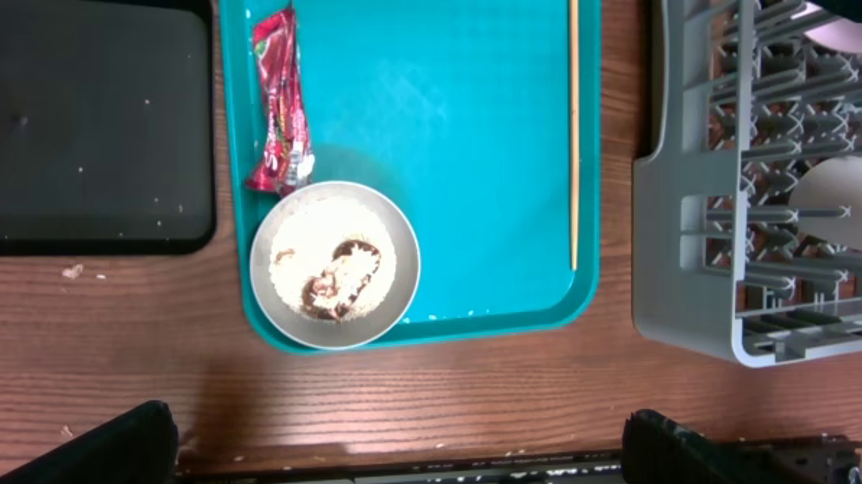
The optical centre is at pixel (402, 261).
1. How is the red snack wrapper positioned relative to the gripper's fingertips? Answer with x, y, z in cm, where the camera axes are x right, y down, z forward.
[-8.2, -9.6, 23.2]
